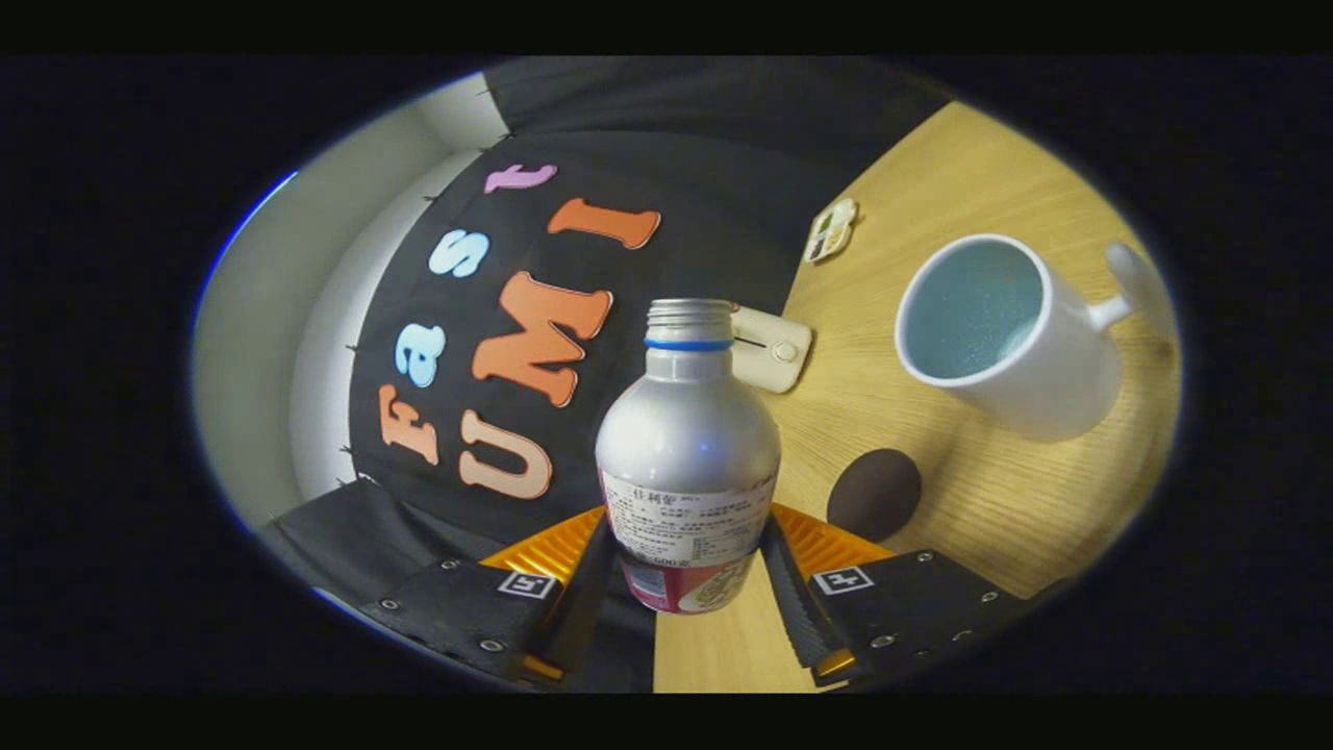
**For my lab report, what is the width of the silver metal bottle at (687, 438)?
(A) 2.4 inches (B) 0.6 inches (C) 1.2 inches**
A

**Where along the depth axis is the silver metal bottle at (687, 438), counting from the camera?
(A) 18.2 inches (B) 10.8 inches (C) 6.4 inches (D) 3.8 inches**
D

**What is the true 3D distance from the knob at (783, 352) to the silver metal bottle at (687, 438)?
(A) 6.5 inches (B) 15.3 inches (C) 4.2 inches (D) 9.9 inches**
B

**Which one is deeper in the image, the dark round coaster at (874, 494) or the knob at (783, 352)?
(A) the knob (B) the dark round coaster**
A

